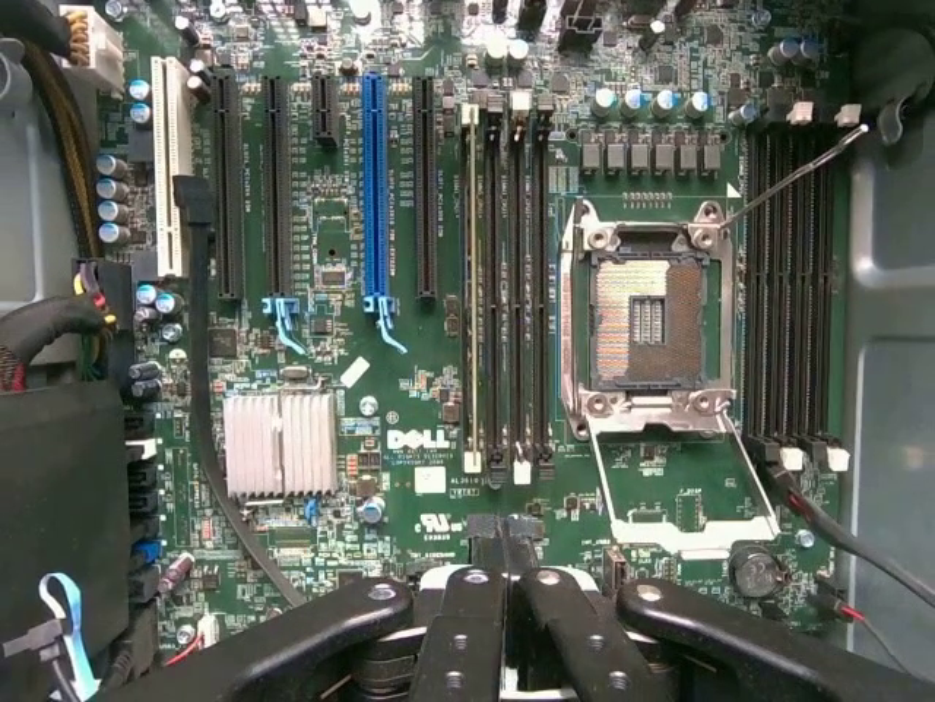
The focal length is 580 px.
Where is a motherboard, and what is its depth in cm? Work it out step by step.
Position in the image: (494, 303)
Edge pixels: (139, 326), (842, 326)
Span in pixels = 842 - 139 = 703 px
Real span: about 30.8 cm
Depth = focal length * real span / span in pixels = 580 * 30.8 / 703 = 25.4 cm
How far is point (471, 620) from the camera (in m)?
0.092
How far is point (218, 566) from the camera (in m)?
0.251
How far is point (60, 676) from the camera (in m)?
0.153
